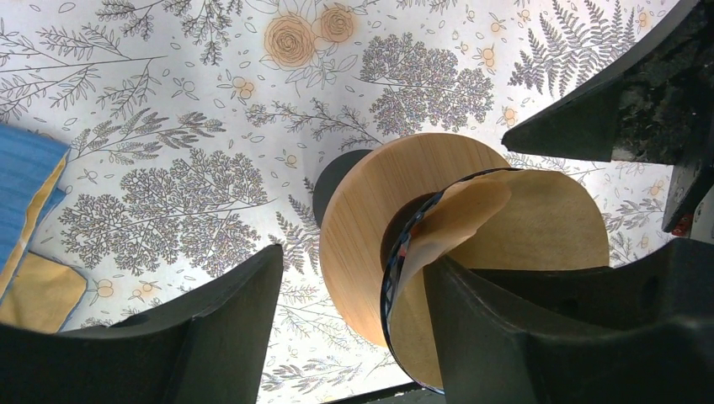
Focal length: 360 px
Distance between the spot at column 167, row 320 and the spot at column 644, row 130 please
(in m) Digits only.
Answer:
0.199
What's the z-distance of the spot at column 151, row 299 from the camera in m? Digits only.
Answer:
0.296
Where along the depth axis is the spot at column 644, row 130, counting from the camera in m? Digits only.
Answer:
0.162
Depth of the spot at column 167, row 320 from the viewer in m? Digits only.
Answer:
0.073
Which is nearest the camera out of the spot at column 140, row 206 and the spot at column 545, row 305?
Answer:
spot at column 545, row 305
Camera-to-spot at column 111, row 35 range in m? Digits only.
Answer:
0.254
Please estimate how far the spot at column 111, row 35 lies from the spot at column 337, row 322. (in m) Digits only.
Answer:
0.293
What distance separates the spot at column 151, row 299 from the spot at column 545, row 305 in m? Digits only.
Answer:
0.296
